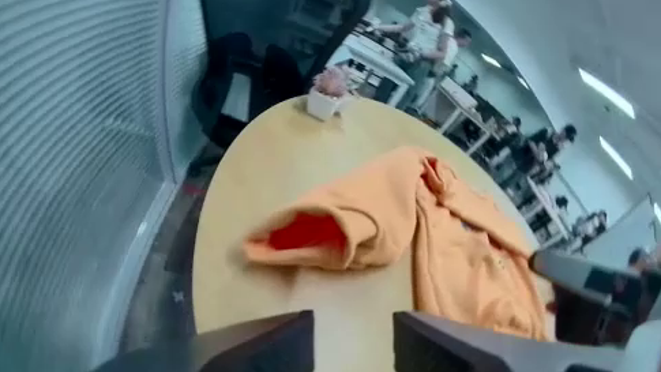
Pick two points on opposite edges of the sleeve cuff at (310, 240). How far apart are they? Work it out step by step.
Physical size ≈ 4.7 cm
Edges: (308, 264), (313, 209)
Size in pixels = sqrt((313 - 308)^2 + (264 - 209)^2) = 55 px
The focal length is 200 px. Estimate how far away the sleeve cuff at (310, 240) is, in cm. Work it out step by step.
Depth = focal length * physical size / size in pixels = 200 * 4.7 / 55 = 17.1 cm
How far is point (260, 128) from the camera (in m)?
0.26
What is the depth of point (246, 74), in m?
0.51
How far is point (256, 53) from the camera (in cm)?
49.4
